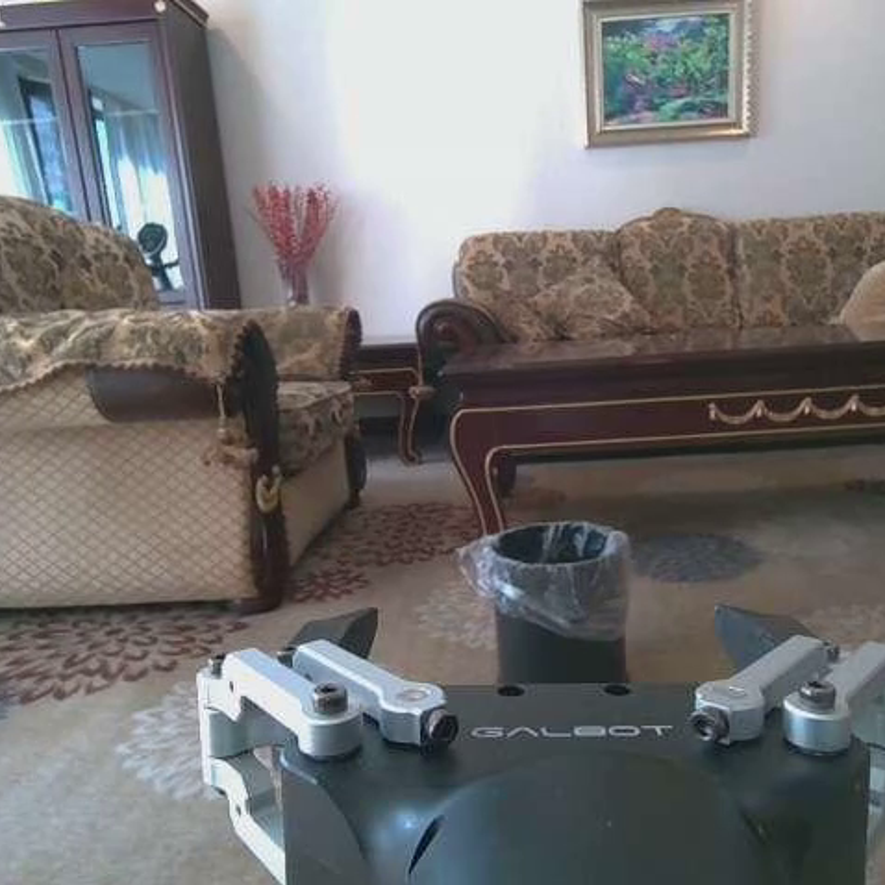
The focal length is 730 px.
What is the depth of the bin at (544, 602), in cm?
115.2
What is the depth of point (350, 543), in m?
2.092
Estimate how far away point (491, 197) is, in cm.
362.7
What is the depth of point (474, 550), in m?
1.215
